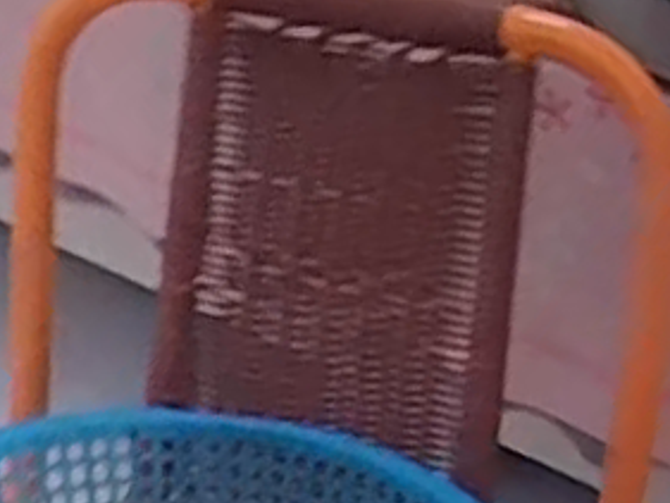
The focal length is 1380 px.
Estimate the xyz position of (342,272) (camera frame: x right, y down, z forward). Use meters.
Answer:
(0.004, 0.011, 0.696)

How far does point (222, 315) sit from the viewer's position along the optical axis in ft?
2.346

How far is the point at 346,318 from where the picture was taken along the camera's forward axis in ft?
2.294

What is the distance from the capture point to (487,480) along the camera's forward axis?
1.044 metres

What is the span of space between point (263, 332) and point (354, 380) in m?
0.053

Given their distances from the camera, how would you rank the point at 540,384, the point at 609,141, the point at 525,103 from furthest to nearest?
1. the point at 540,384
2. the point at 609,141
3. the point at 525,103

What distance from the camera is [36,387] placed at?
0.734 metres

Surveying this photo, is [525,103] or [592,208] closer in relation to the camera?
[525,103]

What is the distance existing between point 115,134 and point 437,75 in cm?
50.4

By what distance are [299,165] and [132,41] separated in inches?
15.70

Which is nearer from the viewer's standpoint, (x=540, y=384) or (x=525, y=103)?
(x=525, y=103)

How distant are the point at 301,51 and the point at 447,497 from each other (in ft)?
0.738

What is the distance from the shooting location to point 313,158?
2.244 ft

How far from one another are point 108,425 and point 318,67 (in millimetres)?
202

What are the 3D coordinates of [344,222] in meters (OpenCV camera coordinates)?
(0.005, -0.014, 0.689)

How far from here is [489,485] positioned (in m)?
1.042

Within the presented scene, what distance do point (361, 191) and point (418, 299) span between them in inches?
2.38

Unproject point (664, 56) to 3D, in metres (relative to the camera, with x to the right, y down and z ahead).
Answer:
(0.185, -0.110, 0.766)

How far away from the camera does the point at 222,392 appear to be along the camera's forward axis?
28.52 inches

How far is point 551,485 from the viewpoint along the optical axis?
1048 mm

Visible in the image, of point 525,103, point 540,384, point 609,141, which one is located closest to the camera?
point 525,103

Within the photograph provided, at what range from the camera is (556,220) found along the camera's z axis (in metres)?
0.863
